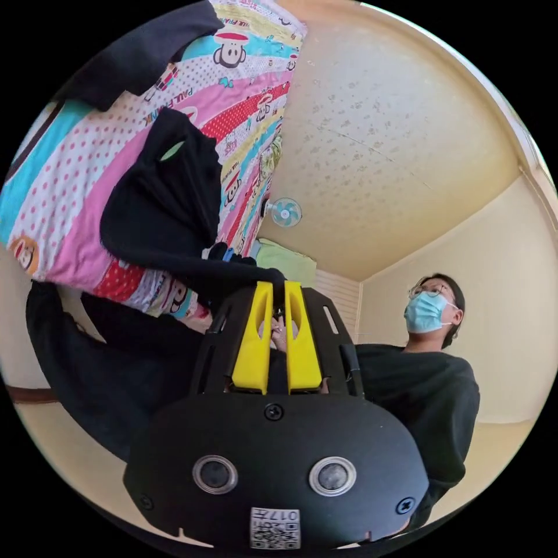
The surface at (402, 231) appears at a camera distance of 188 cm.
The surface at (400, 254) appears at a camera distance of 229 cm.
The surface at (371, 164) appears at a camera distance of 127 cm.
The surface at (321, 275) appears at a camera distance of 324 cm.
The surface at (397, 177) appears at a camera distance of 128 cm.
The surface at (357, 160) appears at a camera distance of 127 cm.
